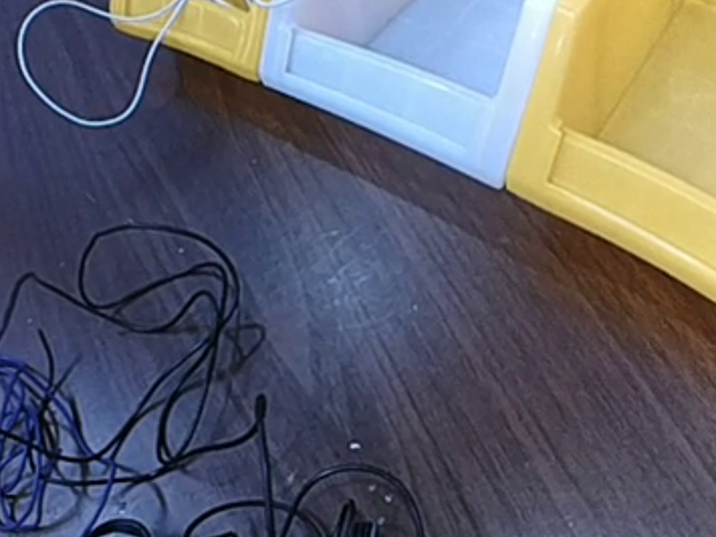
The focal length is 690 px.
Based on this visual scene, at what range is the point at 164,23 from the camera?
0.321 metres

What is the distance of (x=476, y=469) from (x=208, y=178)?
6.88 inches

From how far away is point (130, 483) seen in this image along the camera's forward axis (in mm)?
236

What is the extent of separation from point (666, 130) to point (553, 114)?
0.268 ft

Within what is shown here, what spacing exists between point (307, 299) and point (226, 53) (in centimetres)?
12.2

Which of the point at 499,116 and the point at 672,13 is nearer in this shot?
the point at 499,116

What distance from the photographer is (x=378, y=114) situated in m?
0.259

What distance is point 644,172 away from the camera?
0.677 feet

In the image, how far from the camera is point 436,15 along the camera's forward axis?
0.326 metres

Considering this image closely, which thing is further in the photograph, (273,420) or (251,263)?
(251,263)

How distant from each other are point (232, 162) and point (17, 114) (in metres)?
0.166

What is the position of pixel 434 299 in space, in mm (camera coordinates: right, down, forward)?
(28, 11, 250)

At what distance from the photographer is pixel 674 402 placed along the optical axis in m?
0.211

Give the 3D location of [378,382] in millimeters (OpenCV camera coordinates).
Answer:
(7, 40, 237)

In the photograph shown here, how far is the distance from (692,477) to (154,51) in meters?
0.328

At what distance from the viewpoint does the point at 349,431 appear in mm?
230

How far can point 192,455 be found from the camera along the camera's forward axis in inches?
8.56

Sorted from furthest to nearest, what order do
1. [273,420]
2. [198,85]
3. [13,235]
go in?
[198,85]
[13,235]
[273,420]

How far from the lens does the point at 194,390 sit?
0.250 metres

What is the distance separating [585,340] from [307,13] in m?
0.173

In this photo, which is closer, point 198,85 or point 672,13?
point 672,13

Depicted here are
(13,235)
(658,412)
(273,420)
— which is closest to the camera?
(658,412)

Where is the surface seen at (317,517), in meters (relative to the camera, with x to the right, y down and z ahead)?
(-0.013, 0.082, 0.217)
